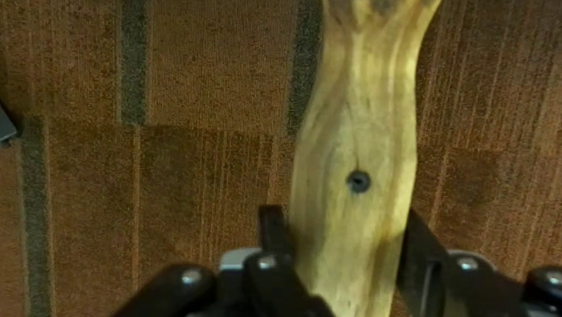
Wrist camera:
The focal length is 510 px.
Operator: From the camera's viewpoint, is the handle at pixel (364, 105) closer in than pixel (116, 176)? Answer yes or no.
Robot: yes
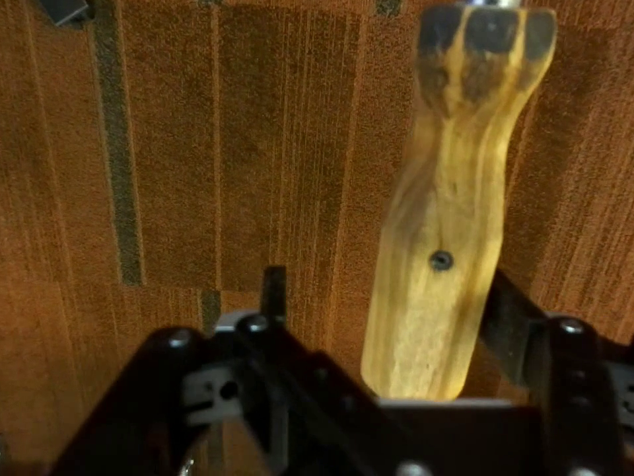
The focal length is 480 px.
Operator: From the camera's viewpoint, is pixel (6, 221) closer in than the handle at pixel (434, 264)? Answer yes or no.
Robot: no
